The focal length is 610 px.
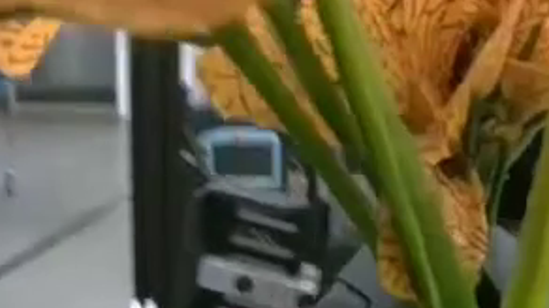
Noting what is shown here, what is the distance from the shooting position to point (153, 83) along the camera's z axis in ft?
1.678

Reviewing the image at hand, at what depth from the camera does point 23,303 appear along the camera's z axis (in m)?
2.781

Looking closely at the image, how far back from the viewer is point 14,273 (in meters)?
3.090

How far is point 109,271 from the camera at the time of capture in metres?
3.067

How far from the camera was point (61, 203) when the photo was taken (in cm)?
409.4

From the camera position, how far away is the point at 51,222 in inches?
148.76

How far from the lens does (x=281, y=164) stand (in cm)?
253.9

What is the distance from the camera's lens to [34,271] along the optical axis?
3105mm
